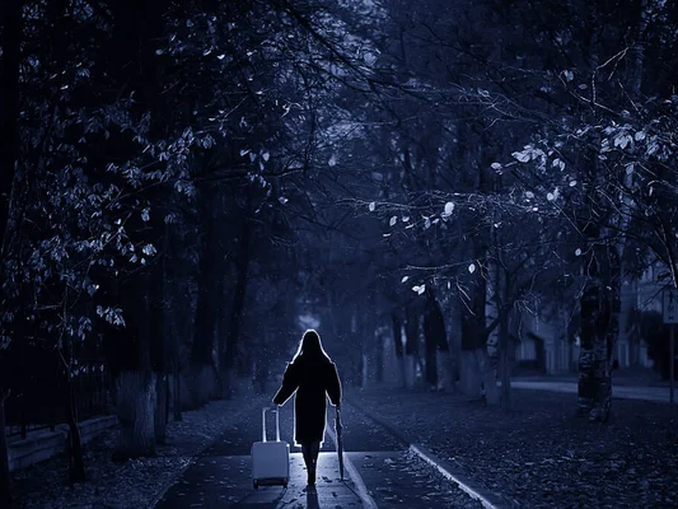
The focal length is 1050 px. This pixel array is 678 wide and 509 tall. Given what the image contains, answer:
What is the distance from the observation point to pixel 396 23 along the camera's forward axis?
25.8 m

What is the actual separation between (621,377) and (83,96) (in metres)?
56.4

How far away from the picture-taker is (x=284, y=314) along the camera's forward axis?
193 ft

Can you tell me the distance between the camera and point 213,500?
13.1m

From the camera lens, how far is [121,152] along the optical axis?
59.5 ft

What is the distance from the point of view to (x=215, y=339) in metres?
56.6

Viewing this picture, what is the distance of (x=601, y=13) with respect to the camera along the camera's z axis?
55.0 feet

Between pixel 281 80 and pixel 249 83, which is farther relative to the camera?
pixel 281 80

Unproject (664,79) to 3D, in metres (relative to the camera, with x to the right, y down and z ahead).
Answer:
(4.71, -2.53, 15.19)

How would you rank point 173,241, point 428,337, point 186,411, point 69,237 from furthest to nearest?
point 428,337
point 186,411
point 173,241
point 69,237

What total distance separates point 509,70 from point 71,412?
9514 mm

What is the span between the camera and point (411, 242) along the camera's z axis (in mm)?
32488

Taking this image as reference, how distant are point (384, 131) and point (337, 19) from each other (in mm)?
9069

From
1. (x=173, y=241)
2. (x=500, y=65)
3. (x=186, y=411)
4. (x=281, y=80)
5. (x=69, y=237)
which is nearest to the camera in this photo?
(x=69, y=237)

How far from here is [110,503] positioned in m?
12.5

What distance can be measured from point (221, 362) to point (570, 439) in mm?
30273

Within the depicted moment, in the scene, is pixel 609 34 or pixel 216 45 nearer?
pixel 216 45

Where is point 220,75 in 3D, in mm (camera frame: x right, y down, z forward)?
(-1972, -2980, 17527)

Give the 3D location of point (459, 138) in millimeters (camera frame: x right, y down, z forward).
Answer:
(3336, -3213, 28982)

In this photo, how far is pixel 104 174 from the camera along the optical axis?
56.9ft

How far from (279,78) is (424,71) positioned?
777 centimetres

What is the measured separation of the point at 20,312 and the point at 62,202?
1.78 metres
